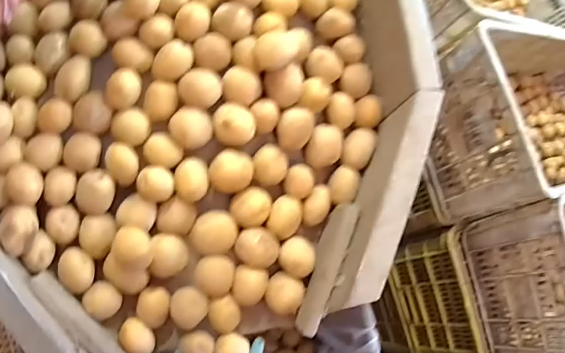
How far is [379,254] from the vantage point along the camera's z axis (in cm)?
43.2

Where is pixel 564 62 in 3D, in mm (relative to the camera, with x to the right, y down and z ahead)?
(792, -362, 956)

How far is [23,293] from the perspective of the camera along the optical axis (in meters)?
0.337

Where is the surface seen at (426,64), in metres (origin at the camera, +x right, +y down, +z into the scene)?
(0.173, -0.143, 0.476)

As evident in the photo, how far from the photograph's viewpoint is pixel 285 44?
1.503 feet

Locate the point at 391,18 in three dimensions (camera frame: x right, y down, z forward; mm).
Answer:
(135, -207, 492)

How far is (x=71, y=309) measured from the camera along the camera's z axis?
1.250 feet

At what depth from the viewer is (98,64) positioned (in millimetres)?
447

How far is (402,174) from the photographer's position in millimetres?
448

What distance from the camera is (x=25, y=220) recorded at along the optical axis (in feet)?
1.186

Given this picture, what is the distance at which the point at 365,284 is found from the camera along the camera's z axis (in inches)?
16.80

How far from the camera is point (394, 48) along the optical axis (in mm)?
498
